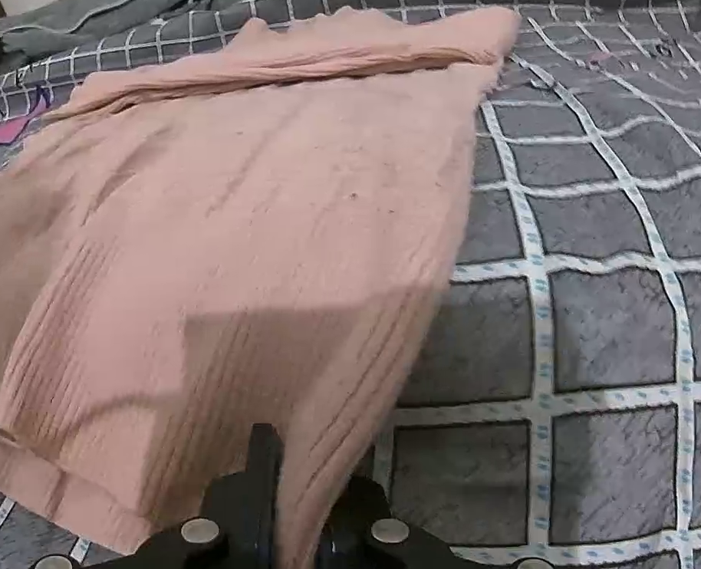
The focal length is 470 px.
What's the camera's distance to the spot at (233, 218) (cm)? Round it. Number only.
15
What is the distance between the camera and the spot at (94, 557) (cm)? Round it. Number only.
11
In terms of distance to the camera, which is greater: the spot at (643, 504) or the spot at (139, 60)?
spot at (139, 60)
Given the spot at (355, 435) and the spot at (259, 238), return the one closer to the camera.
spot at (355, 435)
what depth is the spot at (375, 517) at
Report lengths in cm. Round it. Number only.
8
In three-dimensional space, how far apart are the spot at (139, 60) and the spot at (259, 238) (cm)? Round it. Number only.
51
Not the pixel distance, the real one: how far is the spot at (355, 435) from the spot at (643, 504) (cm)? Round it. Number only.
7
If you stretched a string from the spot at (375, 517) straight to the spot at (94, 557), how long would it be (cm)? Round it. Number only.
9
